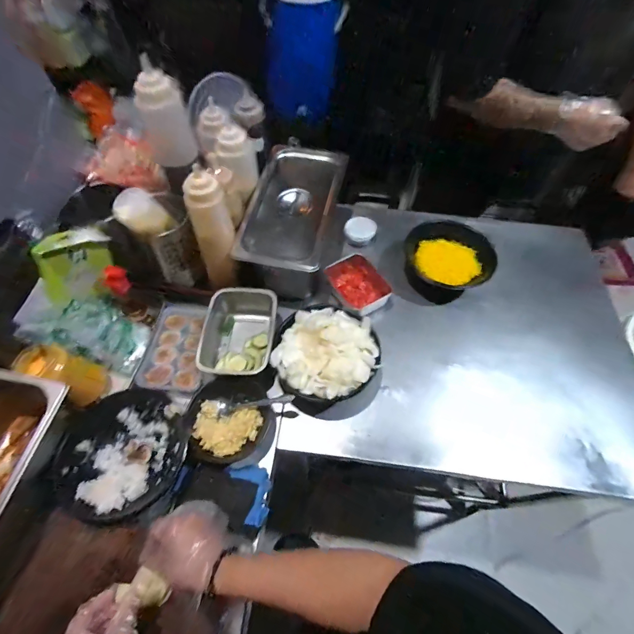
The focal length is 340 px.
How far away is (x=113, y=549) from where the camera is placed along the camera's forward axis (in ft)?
1.65

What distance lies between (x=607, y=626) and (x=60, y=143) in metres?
2.09

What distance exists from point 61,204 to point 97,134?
0.17 metres

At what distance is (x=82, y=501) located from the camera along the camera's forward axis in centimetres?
51.3

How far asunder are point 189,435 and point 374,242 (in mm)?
585

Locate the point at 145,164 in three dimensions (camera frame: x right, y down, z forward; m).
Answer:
(-0.345, -0.308, 0.694)

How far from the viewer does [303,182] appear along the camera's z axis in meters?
0.74

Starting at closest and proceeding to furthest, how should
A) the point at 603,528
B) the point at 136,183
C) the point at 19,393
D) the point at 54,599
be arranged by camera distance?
the point at 54,599
the point at 19,393
the point at 136,183
the point at 603,528

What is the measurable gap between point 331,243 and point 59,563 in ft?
2.26

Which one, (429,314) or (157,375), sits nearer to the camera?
(157,375)

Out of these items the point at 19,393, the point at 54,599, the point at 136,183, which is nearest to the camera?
the point at 54,599

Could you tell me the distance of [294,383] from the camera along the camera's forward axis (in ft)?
1.95

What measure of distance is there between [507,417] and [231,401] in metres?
0.54

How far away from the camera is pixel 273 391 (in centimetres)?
64.9

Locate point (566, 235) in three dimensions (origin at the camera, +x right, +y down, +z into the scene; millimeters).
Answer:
(682, -224, 942)

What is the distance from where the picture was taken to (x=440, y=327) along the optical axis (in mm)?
754

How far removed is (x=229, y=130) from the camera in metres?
0.66

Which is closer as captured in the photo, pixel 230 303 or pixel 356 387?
pixel 356 387

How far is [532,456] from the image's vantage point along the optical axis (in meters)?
0.65

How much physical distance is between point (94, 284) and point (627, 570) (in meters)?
1.96

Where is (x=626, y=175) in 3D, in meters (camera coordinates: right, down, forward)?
(1.097, -0.502, 1.221)

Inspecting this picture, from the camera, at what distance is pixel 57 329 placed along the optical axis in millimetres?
569

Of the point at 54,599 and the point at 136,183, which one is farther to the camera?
the point at 136,183
